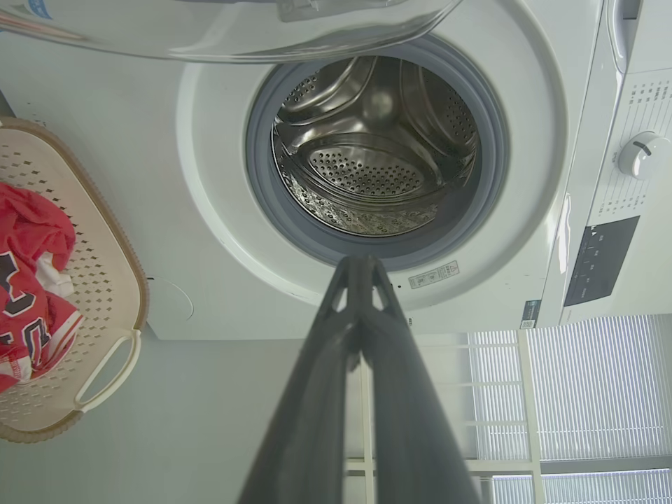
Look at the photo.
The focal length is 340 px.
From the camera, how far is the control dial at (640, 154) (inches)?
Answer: about 14.5 in
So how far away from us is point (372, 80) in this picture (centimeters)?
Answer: about 73.5 cm
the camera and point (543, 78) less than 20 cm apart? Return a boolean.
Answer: false
